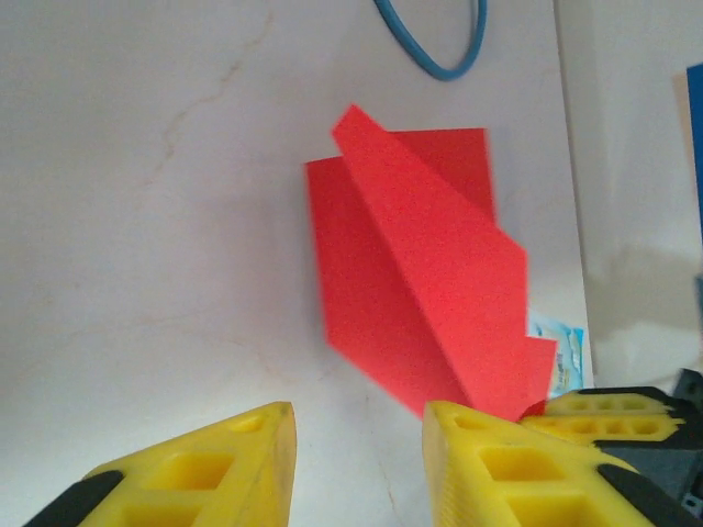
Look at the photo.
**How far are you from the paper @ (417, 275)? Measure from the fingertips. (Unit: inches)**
4.2

